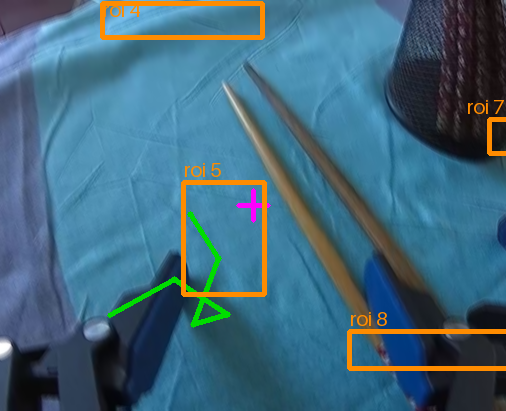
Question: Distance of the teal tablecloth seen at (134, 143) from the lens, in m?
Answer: Looks like 0.149 metres.

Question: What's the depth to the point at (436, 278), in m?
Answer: The depth is 0.116 metres.

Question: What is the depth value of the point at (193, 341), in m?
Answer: Looks like 0.107 metres.

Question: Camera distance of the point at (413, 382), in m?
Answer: The camera is 0.067 metres from the point at (413, 382).

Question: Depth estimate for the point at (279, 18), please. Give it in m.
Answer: It's 0.199 metres away.

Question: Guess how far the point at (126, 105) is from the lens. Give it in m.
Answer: About 0.162 metres.

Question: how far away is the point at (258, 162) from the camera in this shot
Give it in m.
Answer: Looks like 0.145 metres.

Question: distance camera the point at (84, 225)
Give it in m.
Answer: I'd estimate 0.129 metres.

